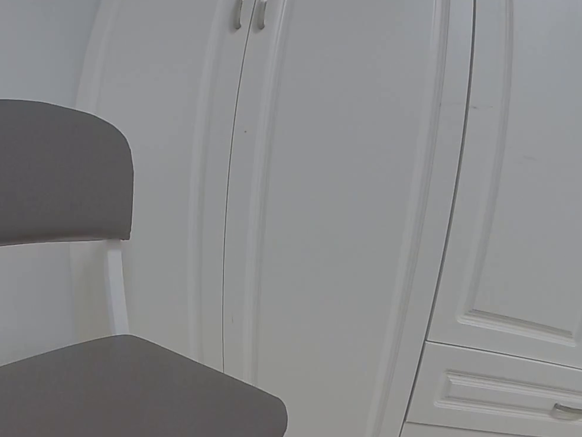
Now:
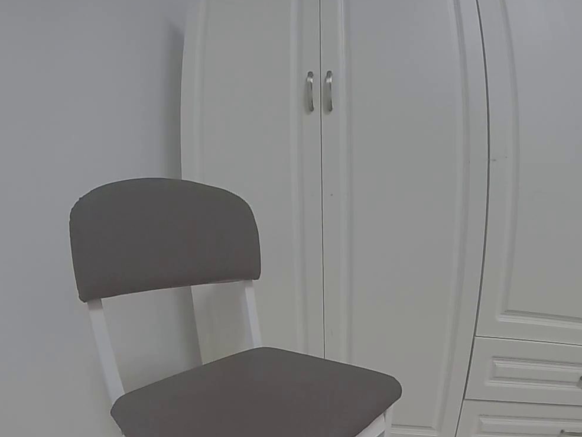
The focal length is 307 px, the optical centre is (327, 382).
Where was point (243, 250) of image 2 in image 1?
[110, 199]
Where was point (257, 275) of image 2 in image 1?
[126, 233]
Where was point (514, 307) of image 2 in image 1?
[483, 307]
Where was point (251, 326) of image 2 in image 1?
[113, 304]
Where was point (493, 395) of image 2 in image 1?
[443, 419]
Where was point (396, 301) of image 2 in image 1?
[320, 283]
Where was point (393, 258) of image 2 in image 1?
[322, 223]
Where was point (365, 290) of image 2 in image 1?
[279, 265]
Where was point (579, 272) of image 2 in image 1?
[570, 271]
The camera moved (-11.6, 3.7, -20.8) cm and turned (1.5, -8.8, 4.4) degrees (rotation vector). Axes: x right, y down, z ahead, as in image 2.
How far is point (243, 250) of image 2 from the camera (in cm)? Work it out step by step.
Same point in image 1: (110, 199)
Lens distortion: too large to triangulate
Estimated depth ≈ 61.8 cm
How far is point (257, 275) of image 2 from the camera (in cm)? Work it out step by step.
Same point in image 1: (126, 233)
Lens distortion: too large to triangulate
Estimated depth ≈ 66.9 cm
